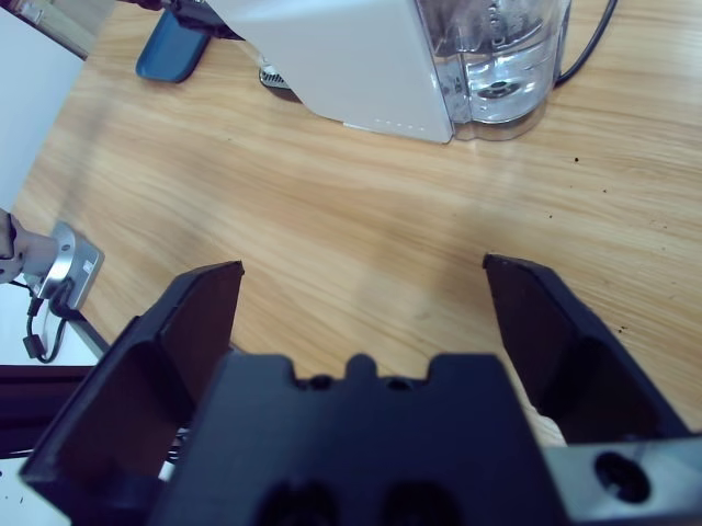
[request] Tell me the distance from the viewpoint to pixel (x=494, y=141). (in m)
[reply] 0.282
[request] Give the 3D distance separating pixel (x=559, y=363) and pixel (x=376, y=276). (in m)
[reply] 0.228
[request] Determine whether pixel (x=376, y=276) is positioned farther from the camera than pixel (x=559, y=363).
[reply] Yes
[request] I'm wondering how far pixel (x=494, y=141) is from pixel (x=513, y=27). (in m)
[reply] 0.108
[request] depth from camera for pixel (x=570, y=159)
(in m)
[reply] 0.253
